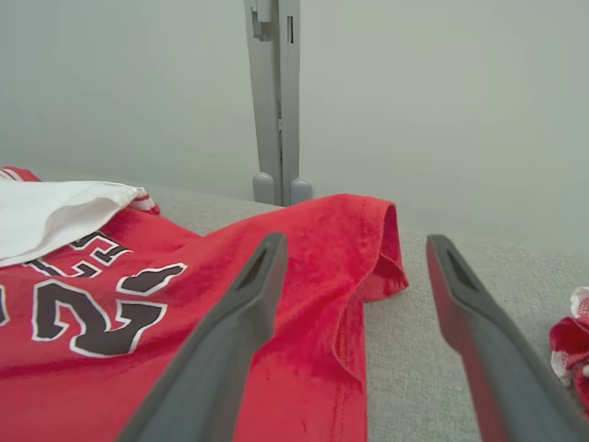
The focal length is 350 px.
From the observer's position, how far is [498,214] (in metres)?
0.589

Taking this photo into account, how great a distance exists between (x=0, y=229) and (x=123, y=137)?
441 millimetres

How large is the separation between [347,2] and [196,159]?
14.99 inches

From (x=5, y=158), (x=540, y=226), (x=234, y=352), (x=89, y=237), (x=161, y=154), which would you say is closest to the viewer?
(x=234, y=352)

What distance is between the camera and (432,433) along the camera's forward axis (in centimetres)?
18.2

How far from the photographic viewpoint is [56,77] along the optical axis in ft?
2.160

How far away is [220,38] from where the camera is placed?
1.781 feet

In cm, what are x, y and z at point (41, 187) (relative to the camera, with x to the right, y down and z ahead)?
(-21.7, -2.9, 32.9)

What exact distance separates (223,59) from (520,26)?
0.429m

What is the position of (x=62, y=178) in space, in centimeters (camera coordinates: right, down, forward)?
(-25.6, -4.7, 42.3)

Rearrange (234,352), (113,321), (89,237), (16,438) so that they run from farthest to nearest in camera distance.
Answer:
(89,237), (113,321), (16,438), (234,352)

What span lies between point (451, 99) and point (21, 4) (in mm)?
697

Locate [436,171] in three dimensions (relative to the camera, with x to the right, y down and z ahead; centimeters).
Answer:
(23.9, -8.4, 57.2)

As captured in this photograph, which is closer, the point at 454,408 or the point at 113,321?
the point at 454,408

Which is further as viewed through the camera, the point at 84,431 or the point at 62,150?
the point at 62,150

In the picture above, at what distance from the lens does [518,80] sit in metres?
0.458

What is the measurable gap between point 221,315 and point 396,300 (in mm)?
203

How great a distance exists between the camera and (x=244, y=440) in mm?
179

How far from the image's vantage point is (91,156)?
0.748m

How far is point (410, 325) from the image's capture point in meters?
0.238

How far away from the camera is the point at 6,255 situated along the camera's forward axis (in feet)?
0.922

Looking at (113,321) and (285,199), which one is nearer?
(113,321)

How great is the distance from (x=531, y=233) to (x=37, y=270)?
69.2cm
